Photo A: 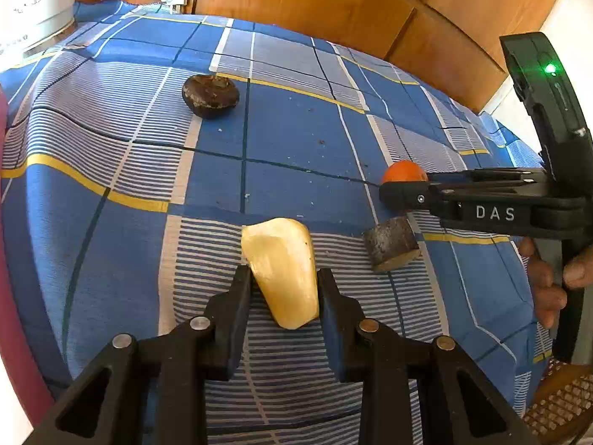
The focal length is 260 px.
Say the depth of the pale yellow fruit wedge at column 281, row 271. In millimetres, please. Measured from the camera, the pale yellow fruit wedge at column 281, row 271 is 103mm away.
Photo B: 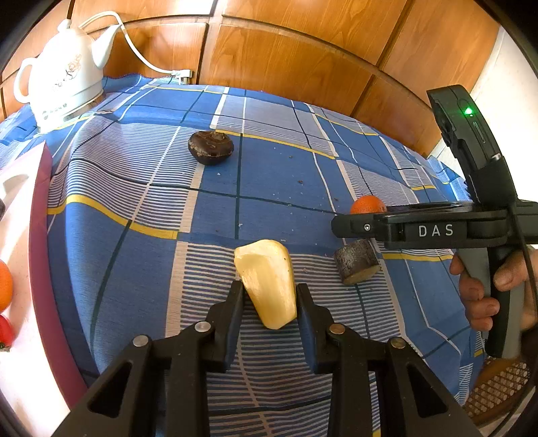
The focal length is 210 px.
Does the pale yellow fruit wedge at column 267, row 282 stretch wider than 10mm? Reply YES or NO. YES
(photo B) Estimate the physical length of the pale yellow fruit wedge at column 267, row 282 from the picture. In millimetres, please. At its longest, the pale yellow fruit wedge at column 267, row 282 measures roughly 47mm.
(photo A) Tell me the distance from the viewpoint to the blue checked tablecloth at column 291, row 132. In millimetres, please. The scene depth at the blue checked tablecloth at column 291, row 132 is 202mm.
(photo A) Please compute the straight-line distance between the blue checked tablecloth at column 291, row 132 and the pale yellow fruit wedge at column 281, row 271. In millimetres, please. The 3D distance between the blue checked tablecloth at column 291, row 132 and the pale yellow fruit wedge at column 281, row 271 comes to 131mm.
